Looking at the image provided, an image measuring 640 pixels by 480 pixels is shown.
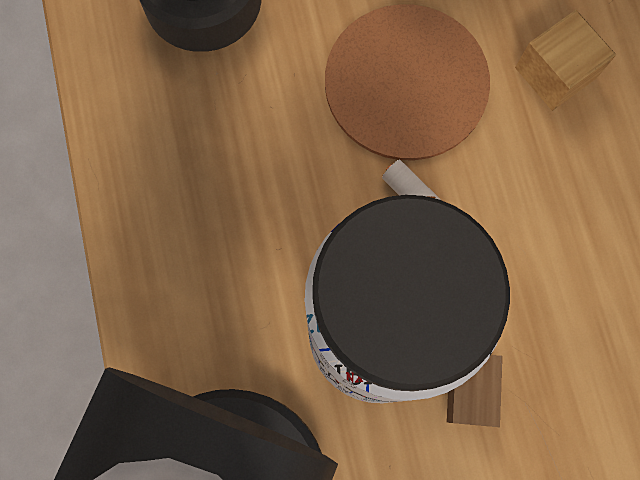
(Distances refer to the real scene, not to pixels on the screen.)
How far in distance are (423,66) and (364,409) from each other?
0.196 metres

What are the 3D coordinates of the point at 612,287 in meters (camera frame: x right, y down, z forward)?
(0.159, 0.026, 0.414)

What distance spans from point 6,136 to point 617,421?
943 millimetres

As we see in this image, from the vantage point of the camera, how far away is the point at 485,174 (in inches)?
16.84

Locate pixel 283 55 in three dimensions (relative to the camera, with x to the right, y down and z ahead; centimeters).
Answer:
(-2.1, -10.7, 44.3)

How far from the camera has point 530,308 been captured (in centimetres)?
41.1

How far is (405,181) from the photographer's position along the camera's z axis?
41.2 cm

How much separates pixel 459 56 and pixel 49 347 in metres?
0.770

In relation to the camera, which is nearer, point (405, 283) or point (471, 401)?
point (405, 283)

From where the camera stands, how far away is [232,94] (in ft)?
1.436

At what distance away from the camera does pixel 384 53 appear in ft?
1.441

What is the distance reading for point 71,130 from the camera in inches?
17.04

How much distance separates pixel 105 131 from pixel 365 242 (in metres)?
0.227

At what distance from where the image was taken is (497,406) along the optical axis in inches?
15.01

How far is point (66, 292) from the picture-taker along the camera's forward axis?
1.034 meters

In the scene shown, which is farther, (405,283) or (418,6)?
(418,6)

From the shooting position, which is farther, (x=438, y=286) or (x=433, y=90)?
(x=433, y=90)
